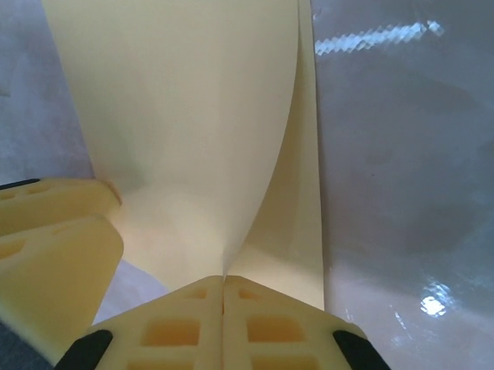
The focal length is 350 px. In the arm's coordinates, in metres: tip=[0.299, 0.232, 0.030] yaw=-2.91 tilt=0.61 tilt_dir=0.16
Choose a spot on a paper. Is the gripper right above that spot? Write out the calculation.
Paper: pixel (176, 38)
Where the gripper would land: (260, 254)
Gap right in the picture ~ -0.028 m
Gap up in the picture ~ 0.062 m
Picture right, in the arm's axes = (cos(yaw), sin(yaw)) = (cos(-2.91), sin(-2.91)) = (-0.973, -0.230)
Picture up, in the arm's axes = (-sin(yaw), cos(yaw)) = (0.230, -0.973)
Move = gap right * picture right + gap up * picture up = -0.028 * (-0.973, -0.230) + 0.062 * (0.230, -0.973) = (0.042, -0.054) m
Target = tip + move = (0.299, 0.232) + (0.042, -0.054) = (0.341, 0.178) m
Distance to move = sqrt(0.042**2 + (-0.054)**2) = 0.068 m
Lined up (within 0.02 m)? 0.068 >= 0.02, so no
